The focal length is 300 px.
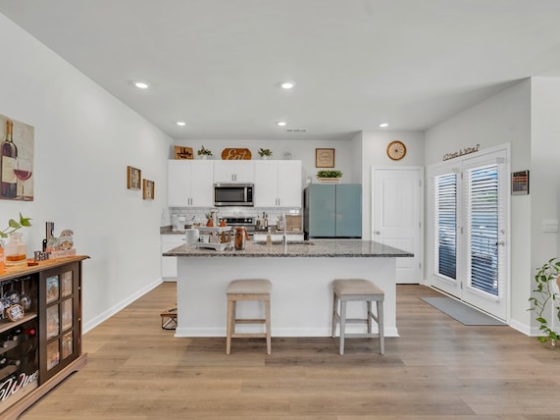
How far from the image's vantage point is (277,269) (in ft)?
10.0

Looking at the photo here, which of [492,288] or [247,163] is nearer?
[492,288]

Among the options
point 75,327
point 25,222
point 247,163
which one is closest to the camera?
point 25,222

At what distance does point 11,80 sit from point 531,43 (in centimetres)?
402

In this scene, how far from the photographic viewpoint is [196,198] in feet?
17.8

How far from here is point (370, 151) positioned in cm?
517

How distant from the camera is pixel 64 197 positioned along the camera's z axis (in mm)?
2691

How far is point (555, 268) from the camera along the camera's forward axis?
2802 millimetres

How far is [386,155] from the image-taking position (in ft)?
17.0

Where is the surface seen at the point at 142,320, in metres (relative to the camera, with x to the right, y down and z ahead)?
(-1.57, 1.26, 3.38)

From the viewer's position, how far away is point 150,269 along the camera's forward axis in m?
4.69

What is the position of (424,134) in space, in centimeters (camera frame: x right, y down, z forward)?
(243, -127, 521)

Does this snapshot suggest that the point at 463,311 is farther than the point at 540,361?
Yes

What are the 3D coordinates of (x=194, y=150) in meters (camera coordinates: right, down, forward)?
(-1.65, -1.14, 5.74)

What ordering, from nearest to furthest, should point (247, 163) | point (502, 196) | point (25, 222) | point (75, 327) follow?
point (25, 222) → point (75, 327) → point (502, 196) → point (247, 163)

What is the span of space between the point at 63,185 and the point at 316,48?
2542 millimetres

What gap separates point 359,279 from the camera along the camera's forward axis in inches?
120

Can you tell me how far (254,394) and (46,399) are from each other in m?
1.39

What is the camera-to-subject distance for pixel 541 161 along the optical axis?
3127mm

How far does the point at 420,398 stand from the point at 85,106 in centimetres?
387

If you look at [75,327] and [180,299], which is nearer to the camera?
[75,327]

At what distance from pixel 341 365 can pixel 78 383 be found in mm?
2010

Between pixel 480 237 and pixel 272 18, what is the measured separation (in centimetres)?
355
